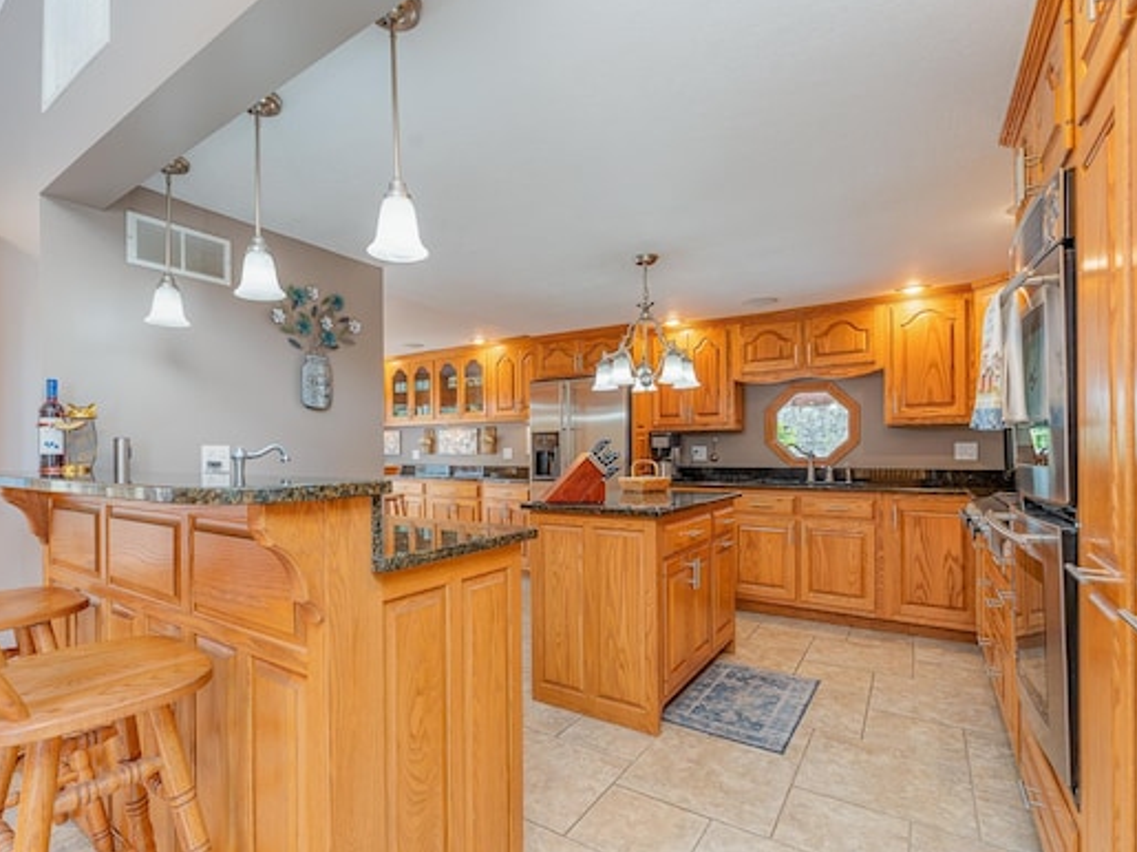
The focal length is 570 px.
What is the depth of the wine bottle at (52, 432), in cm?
186.6
